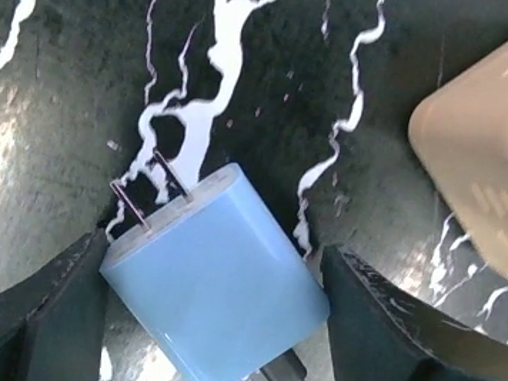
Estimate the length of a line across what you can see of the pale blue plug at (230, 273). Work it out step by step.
True size ≈ 3.8 cm
Edge pixels: (149, 330), (285, 236)
Size in pixels = √((285 − 149)² + (330 − 236)²) = 165 px
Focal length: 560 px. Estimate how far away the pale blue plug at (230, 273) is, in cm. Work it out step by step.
Distance from the camera = focal length × true size ÷ size in pixels = 560 × 3.8 ÷ 165 = 12.9 cm
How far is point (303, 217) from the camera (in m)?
0.158
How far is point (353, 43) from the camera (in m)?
0.150
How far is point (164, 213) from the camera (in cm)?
14.1
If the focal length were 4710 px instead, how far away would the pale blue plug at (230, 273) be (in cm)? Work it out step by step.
Distance from the camera = focal length × true size ÷ size in pixels = 4710 × 3.8 ÷ 165 = 108.5 cm
